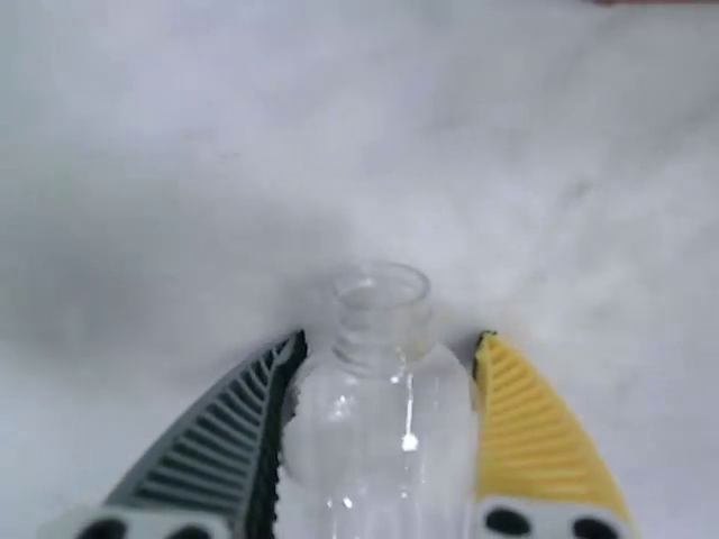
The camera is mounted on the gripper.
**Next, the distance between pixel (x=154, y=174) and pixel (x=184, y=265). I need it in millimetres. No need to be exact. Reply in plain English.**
The segment joining pixel (x=154, y=174) and pixel (x=184, y=265) has a length of 22 millimetres.

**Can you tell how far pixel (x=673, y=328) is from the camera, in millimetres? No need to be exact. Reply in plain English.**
The distance from the camera to pixel (x=673, y=328) is 128 millimetres.

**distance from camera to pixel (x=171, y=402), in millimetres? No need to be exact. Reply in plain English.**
The depth of pixel (x=171, y=402) is 139 millimetres.

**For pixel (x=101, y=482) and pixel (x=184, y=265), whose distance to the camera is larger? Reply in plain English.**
Comparing pixel (x=101, y=482) with pixel (x=184, y=265), the object at greater depth is pixel (x=101, y=482).

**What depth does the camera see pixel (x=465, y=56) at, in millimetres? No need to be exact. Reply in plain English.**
Pixel (x=465, y=56) has a depth from the camera of 101 millimetres.

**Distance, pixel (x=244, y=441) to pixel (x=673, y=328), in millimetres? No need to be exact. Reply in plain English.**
Pixel (x=244, y=441) and pixel (x=673, y=328) sit about 107 millimetres from each other.

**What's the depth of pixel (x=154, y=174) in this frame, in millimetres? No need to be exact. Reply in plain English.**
Along the camera's viewing axis, pixel (x=154, y=174) is 112 millimetres out.

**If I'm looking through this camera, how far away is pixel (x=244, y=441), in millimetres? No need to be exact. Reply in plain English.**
The z-distance from the camera to pixel (x=244, y=441) is 108 millimetres.

